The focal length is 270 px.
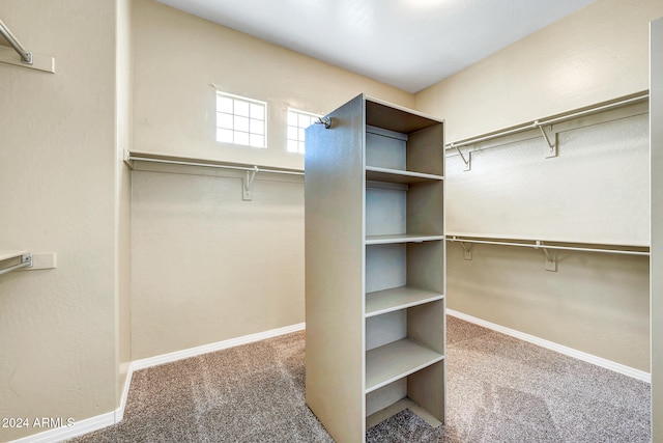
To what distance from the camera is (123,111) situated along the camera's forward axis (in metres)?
1.89

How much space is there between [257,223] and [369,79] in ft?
8.26

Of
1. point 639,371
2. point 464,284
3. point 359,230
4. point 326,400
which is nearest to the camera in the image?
point 359,230

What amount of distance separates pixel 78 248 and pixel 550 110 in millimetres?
3980

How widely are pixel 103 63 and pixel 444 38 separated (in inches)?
118

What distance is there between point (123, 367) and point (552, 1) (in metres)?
4.55

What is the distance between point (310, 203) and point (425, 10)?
84.0 inches

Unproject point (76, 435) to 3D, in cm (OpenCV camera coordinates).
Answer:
(-149, 124, 155)

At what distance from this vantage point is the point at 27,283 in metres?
1.44

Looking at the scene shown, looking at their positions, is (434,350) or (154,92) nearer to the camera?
(434,350)

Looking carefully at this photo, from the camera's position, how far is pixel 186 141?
8.13 feet

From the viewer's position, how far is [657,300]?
117cm

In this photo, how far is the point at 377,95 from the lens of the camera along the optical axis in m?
3.79

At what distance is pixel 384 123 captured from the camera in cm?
166

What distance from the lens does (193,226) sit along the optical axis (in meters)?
2.50

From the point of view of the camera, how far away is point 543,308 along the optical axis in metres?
2.66

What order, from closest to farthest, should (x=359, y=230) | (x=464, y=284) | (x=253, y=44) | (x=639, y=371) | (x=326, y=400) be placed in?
1. (x=359, y=230)
2. (x=326, y=400)
3. (x=639, y=371)
4. (x=253, y=44)
5. (x=464, y=284)

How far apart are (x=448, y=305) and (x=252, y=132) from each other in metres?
3.31

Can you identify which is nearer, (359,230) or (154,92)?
(359,230)

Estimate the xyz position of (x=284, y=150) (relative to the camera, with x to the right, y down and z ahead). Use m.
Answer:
(-0.53, -0.79, 2.97)

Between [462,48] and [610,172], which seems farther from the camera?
[462,48]

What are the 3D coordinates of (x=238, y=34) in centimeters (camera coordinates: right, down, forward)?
(-94, -190, 270)

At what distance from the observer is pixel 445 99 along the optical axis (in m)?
3.63
